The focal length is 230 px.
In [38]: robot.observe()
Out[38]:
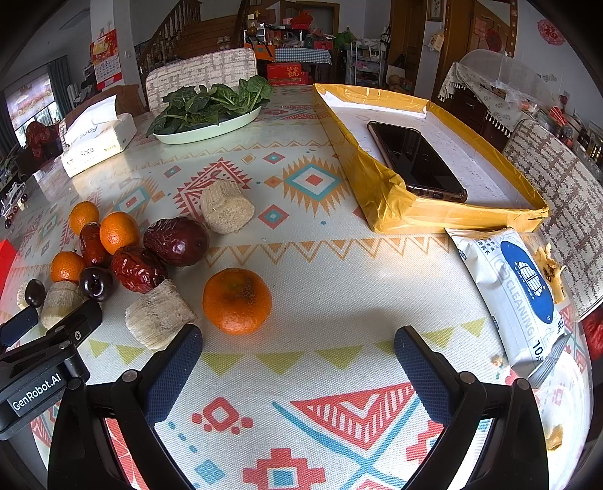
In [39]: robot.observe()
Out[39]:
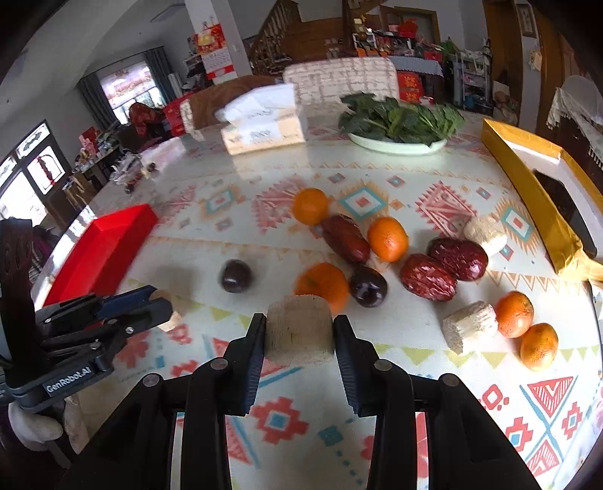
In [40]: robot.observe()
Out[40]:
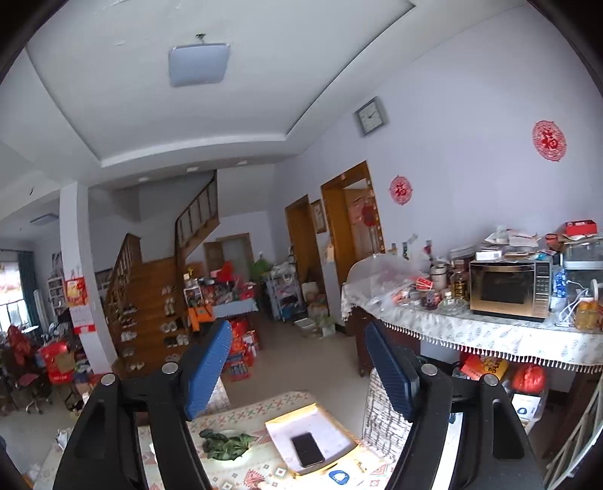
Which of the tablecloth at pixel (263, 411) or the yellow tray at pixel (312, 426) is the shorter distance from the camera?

the yellow tray

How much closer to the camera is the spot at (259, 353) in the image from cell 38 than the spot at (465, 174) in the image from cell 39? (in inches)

4.6 inches

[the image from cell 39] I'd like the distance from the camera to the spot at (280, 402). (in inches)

5.0 inches

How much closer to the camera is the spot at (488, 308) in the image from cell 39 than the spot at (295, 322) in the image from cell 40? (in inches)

147.7 inches

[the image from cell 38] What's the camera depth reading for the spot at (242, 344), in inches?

4.4 inches

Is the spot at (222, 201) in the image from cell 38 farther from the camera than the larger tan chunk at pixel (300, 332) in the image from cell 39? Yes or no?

yes

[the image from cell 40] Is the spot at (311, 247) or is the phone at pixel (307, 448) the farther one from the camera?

the spot at (311, 247)

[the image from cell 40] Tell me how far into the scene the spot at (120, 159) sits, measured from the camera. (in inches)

75.8 inches

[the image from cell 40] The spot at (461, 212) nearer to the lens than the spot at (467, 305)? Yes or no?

no

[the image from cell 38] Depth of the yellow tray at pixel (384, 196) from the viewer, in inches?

5.1 inches

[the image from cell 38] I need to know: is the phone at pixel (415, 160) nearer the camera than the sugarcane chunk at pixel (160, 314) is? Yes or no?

no

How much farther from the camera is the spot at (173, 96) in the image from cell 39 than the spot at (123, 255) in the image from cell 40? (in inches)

26.6 inches

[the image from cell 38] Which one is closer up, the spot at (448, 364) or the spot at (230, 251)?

the spot at (448, 364)

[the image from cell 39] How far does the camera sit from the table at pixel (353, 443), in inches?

4.0 inches

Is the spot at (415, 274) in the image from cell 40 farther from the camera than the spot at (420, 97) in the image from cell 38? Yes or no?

no

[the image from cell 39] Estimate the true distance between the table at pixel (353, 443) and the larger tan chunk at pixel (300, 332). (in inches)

3.2 inches

